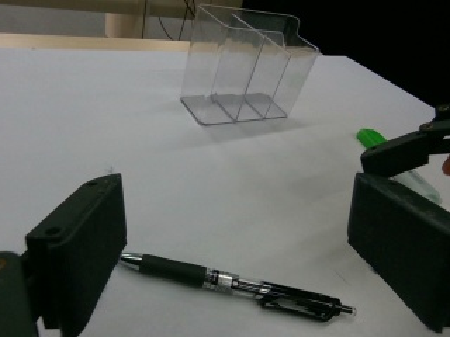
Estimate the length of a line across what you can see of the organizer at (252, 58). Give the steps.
Physical size ≈ 13.0 cm
Edges: (188, 62), (305, 77)
Size in the image = sqrt((305 - 188)^2 + (77 - 62)^2) = 118 px
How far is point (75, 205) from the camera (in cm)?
7.5
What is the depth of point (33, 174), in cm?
21.5
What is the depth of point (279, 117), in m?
0.370
